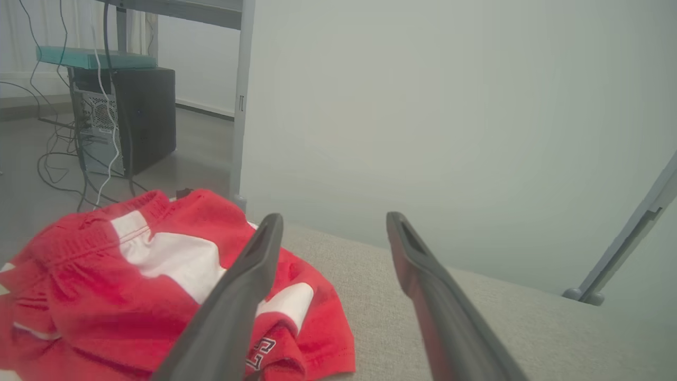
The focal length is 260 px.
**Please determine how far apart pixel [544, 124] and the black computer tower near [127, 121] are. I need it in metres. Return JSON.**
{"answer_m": 1.374}

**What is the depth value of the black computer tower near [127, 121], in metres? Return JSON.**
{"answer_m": 1.015}

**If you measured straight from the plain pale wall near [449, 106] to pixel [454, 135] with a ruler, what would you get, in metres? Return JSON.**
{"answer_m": 0.062}

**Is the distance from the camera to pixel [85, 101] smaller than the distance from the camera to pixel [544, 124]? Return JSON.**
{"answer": false}

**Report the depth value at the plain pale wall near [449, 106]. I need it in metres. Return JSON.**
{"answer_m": 0.541}

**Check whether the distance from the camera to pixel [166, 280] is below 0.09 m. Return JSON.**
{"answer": false}

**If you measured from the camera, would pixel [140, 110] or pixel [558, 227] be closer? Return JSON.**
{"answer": "pixel [558, 227]"}

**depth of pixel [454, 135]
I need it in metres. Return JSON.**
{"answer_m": 0.562}

